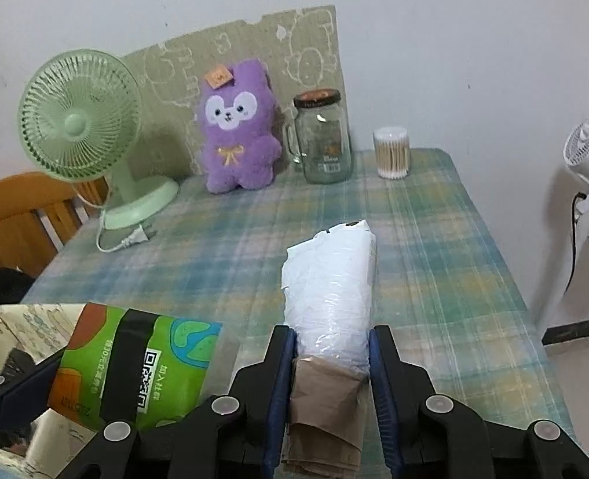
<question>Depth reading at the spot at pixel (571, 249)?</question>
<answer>0.55 meters</answer>
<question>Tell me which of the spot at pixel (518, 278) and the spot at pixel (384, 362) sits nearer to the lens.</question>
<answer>the spot at pixel (384, 362)</answer>
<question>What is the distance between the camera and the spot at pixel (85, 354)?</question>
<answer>0.12 meters</answer>
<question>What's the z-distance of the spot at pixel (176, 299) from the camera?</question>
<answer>0.41 meters</answer>
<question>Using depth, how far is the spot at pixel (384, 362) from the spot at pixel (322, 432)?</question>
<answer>0.03 meters</answer>
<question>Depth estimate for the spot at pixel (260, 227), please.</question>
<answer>0.50 meters</answer>
